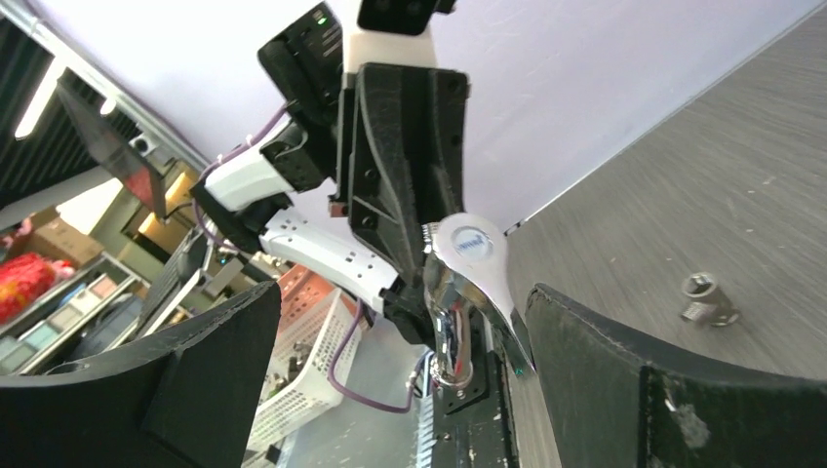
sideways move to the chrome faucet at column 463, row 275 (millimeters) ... right 23
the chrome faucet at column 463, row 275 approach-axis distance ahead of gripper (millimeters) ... 7
